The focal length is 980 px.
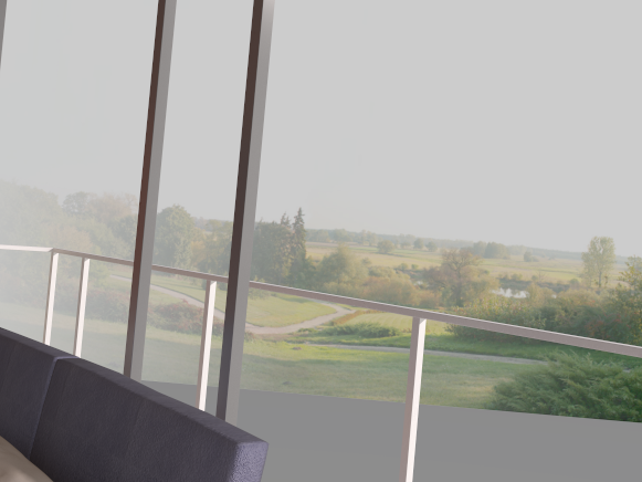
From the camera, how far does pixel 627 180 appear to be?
21.5 meters

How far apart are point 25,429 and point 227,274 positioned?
777 inches

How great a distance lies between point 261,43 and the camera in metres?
2.60

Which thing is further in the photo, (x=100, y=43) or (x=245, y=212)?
(x=100, y=43)

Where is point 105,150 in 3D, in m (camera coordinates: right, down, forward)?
(-4.79, -2.02, 22.26)

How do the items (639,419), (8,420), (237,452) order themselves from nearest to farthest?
(237,452) < (8,420) < (639,419)

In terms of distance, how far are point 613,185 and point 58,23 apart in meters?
13.0

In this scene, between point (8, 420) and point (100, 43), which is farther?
point (100, 43)

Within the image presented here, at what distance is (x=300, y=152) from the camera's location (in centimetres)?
2197

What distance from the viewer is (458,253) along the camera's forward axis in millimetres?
21753

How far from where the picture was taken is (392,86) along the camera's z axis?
2182cm

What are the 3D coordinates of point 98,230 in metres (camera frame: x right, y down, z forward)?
(-4.93, -0.24, 22.27)

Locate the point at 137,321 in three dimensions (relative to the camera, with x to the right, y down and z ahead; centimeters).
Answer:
(-54, 24, 298)

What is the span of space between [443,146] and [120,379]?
20010 millimetres

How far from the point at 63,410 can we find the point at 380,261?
1969 cm

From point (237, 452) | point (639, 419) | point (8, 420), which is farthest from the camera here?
point (639, 419)

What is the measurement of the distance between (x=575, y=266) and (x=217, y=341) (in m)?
8.15

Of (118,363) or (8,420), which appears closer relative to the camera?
(8,420)

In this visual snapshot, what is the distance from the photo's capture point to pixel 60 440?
2.23 m

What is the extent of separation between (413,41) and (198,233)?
21.2ft

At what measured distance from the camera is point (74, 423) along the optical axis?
2.20m

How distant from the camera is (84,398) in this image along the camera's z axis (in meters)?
2.19

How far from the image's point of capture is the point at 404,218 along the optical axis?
21819mm
